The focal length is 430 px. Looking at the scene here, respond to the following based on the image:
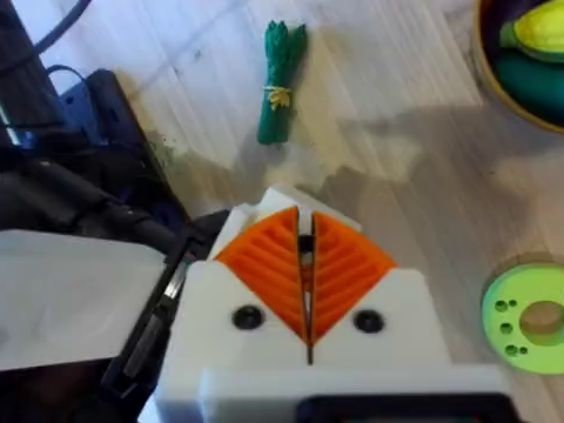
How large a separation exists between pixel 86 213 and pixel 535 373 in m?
0.364

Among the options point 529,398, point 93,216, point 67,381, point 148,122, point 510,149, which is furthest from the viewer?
point 67,381

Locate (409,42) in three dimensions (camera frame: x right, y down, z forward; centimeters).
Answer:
(10.1, -13.4, 33.5)

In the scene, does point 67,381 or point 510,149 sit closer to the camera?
point 510,149

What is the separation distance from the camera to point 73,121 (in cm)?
43.6

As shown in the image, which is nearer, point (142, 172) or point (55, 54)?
point (142, 172)

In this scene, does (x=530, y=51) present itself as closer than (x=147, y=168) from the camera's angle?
Yes

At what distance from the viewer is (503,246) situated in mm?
342

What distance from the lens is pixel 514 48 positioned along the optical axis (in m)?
0.264

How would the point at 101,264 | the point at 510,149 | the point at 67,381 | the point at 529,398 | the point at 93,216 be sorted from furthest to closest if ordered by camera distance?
the point at 67,381
the point at 529,398
the point at 510,149
the point at 93,216
the point at 101,264

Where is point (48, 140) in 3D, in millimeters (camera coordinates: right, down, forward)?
(-162, -50, 306)

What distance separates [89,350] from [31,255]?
0.062m

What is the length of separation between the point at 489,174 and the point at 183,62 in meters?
0.285

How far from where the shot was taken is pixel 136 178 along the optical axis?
379mm

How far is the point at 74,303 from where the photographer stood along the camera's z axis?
188 millimetres

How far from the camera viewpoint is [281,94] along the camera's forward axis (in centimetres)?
35.6

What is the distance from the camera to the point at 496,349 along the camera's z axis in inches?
13.42

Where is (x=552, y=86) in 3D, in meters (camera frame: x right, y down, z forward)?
(0.158, -0.073, 0.243)

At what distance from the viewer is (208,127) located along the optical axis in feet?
1.325

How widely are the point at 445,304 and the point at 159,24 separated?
361 mm

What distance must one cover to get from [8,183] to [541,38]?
30.4cm

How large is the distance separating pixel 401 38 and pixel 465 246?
178 mm

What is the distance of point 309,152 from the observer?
14.88 inches
